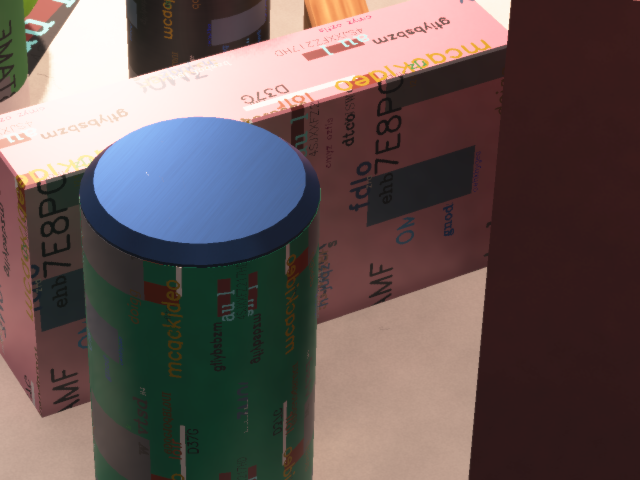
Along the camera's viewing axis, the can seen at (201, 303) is 0.584 metres out.
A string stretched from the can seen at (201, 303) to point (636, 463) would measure 0.122 metres.
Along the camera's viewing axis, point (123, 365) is 0.607 metres out.
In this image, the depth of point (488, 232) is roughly 0.754 metres.
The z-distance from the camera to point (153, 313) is 0.588 metres.
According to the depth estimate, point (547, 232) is 0.535 metres from the camera.
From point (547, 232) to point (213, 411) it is 0.123 metres.
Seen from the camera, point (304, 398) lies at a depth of 0.630 metres.
